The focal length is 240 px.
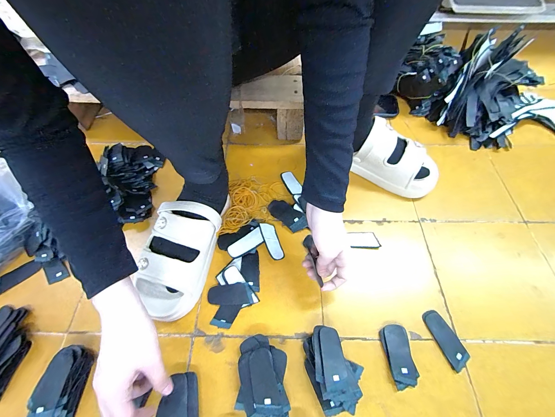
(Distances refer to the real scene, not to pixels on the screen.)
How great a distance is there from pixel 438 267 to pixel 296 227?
0.25 m

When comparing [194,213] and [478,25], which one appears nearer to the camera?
[194,213]

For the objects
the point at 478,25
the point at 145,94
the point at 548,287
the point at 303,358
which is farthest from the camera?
the point at 478,25

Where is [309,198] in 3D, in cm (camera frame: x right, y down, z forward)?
(4.3, -1.3, 32.4)

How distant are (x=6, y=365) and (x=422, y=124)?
0.90 m

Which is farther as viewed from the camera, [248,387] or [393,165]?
[393,165]

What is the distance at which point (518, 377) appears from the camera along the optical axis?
33.6 centimetres

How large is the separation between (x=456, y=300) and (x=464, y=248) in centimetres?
10.5

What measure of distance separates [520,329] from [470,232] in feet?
0.54

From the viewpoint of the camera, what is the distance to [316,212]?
0.32m

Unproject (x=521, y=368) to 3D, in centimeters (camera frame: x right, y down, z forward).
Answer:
(34.4, 22.6, 34.1)

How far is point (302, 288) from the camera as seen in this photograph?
15.99 inches

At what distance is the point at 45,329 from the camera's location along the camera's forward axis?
38.1 centimetres

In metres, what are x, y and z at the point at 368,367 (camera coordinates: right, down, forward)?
(0.131, 0.228, 0.347)

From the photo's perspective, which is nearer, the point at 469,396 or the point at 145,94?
the point at 145,94

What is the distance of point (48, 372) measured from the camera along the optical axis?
335 millimetres

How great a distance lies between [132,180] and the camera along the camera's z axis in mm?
487

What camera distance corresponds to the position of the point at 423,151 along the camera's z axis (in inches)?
18.32

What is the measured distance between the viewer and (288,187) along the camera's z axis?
500 millimetres

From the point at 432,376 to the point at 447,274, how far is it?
160 millimetres

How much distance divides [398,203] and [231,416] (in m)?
0.45

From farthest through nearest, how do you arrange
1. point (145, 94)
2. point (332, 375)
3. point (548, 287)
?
point (548, 287) → point (332, 375) → point (145, 94)

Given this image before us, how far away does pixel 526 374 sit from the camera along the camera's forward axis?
0.34 meters
